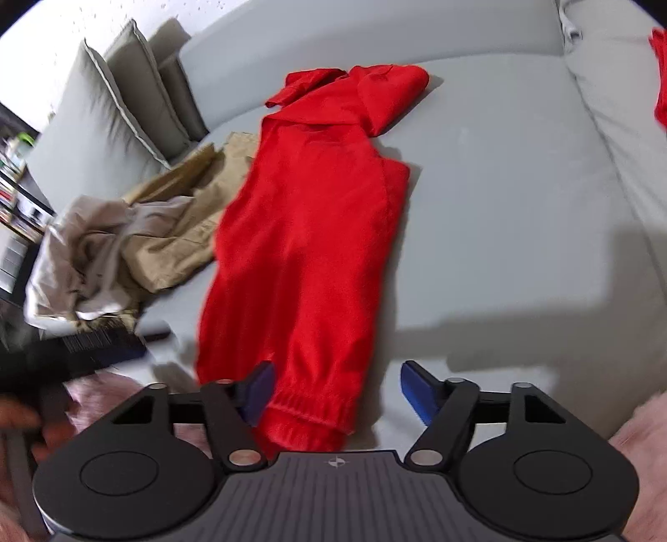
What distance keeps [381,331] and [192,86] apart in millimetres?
812

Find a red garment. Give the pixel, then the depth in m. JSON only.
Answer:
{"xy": [309, 234], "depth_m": 0.280}

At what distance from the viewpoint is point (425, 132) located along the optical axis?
335 mm

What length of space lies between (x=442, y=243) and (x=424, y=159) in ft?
0.396

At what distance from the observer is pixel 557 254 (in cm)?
20.6

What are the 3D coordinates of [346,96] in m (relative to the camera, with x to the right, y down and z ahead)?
(0.011, -0.310, 0.424)

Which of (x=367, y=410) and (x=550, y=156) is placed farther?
(x=550, y=156)

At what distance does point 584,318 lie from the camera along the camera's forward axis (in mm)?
176

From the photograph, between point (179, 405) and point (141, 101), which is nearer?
point (179, 405)

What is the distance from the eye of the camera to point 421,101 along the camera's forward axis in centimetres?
37.1

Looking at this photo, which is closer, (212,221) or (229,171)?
(212,221)

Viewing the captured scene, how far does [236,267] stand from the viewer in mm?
290

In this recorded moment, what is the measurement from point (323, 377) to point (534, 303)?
0.166 m

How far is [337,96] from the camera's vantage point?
432 mm

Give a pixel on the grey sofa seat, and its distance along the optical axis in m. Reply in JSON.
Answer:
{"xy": [492, 200], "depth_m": 0.255}

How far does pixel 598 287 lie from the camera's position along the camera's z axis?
0.591 feet

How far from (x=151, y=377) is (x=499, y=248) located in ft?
1.280

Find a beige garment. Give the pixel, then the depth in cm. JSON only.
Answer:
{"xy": [188, 234], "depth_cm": 35.1}

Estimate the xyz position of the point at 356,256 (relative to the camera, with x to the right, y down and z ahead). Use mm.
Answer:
(14, -28, 247)

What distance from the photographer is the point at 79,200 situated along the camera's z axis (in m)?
0.290
